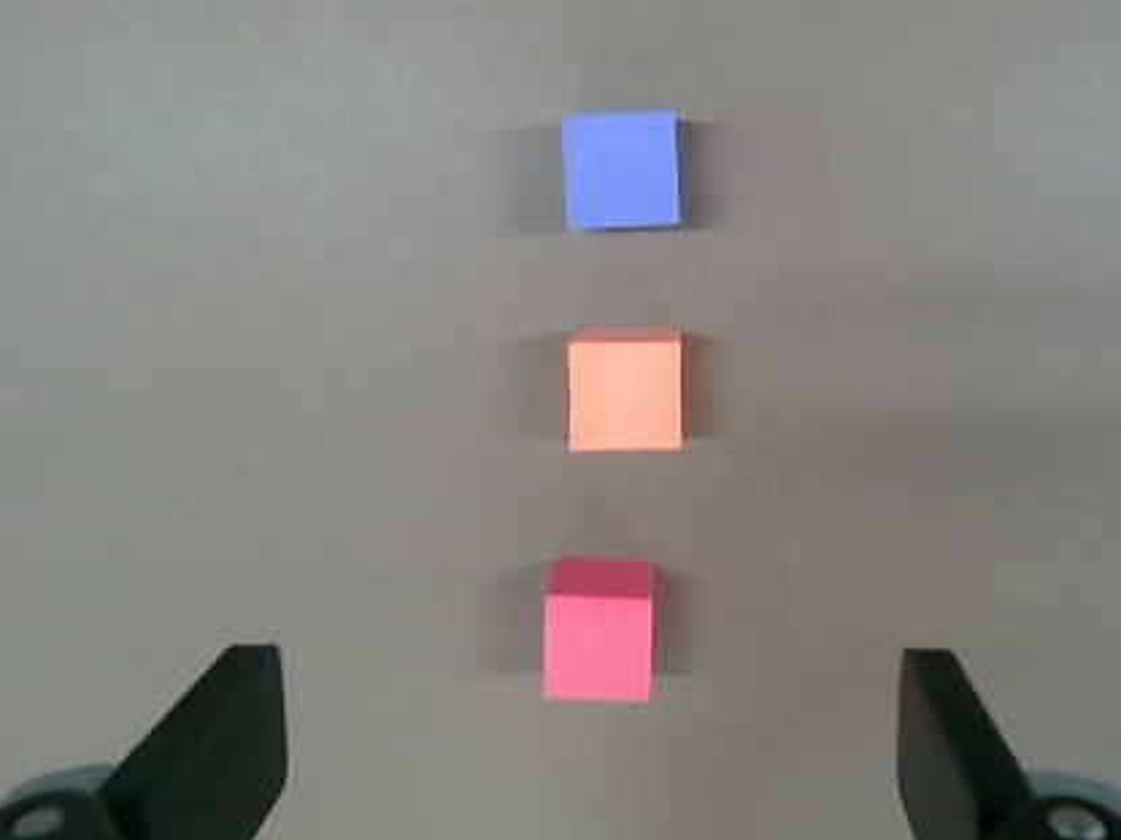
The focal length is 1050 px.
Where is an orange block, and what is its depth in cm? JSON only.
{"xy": [628, 371], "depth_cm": 57.3}
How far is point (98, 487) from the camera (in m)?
0.64
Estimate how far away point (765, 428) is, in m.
0.64
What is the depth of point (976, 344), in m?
0.63
